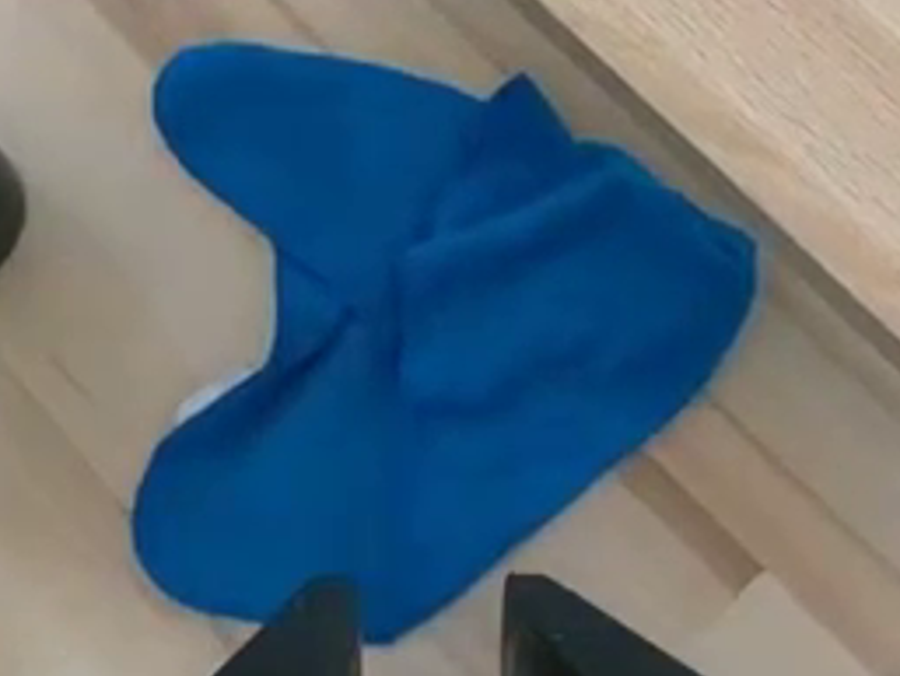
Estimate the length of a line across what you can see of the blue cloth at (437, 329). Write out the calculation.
Physical span ≈ 18.2 cm
Edge pixels: (401, 632), (466, 96)
Span in pixels = √((466 - 401)² + (632 - 96)²) = 540 px
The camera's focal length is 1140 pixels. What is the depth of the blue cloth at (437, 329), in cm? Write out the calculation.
Depth = focal length × physical span / span in pixels = 1140 × 18.2 / 540 = 38.4 cm
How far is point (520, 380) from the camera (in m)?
0.36
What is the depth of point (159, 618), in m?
0.37
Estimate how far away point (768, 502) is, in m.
0.36
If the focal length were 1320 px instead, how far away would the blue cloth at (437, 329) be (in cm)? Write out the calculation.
Depth = focal length × physical span / span in pixels = 1320 × 18.2 / 540 = 44.5 cm
